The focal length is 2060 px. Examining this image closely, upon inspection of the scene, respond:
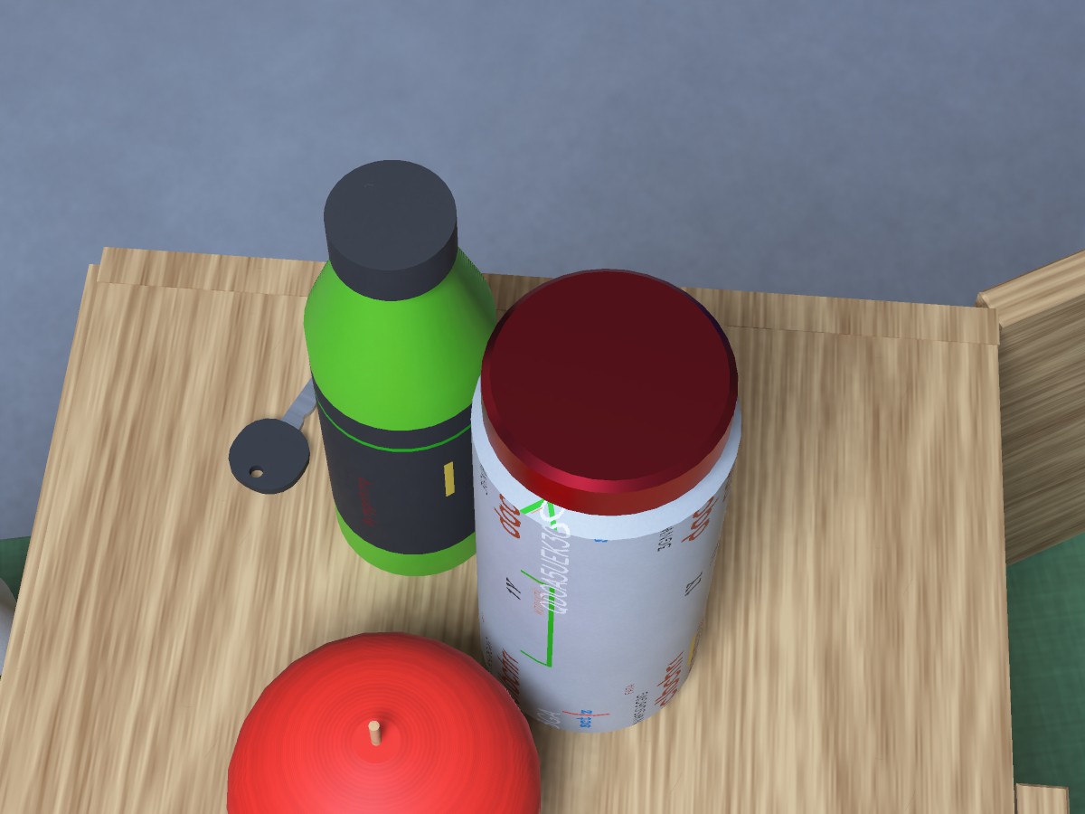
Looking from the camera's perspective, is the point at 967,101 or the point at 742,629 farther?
the point at 967,101

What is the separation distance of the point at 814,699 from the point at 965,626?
0.161 ft

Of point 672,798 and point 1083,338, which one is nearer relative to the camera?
point 672,798

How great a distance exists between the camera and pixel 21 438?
169.5 cm

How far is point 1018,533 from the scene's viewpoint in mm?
809

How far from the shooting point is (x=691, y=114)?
1.860m

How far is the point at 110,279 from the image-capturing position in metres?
0.629

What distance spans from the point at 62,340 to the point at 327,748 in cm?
131.1

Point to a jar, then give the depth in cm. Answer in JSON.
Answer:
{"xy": [600, 494], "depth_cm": 43.4}

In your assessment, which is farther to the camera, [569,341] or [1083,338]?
[1083,338]

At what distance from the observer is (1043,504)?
2.598ft

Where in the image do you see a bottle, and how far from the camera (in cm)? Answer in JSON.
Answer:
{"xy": [399, 367], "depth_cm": 48.7}

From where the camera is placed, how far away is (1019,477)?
2.469 feet

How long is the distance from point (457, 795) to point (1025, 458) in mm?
326

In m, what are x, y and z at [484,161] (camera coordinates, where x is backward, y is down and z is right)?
(-1.833, -0.218, -0.052)

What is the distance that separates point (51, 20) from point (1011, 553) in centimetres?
131.9

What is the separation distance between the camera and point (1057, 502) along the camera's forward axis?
798 mm

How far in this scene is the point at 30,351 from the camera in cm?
173.5

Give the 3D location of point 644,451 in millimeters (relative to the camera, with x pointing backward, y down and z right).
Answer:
(-436, 9, 21)
